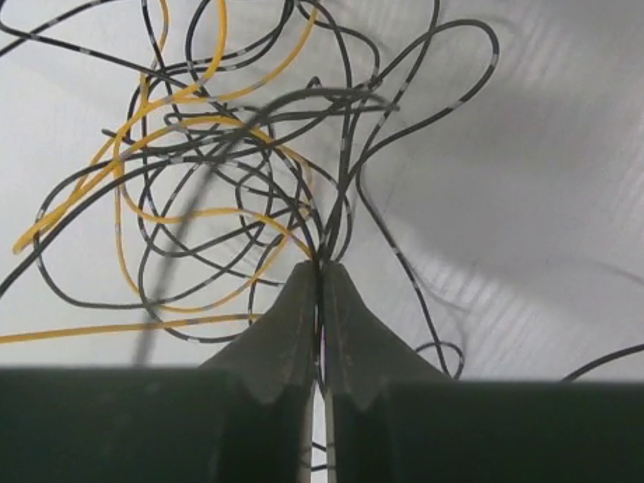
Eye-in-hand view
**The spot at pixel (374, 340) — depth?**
93 millimeters.

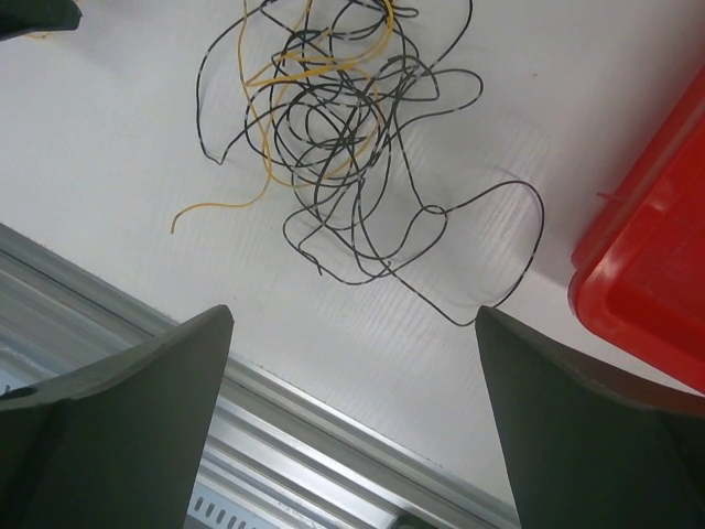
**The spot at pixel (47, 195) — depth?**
323 millimeters.

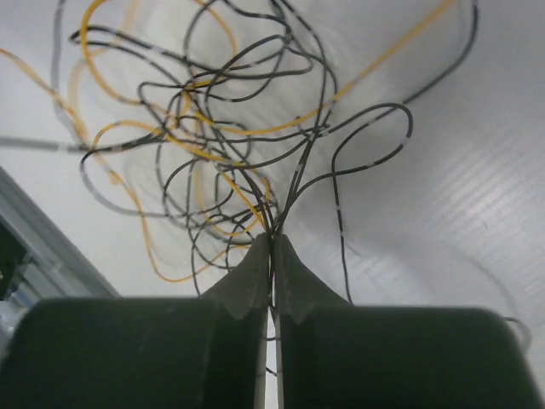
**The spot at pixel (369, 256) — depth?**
163 millimeters.

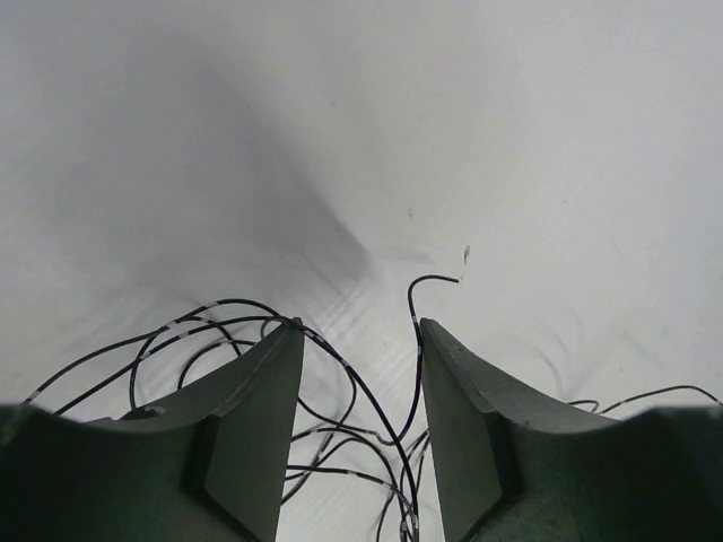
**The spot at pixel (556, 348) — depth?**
230 millimeters.

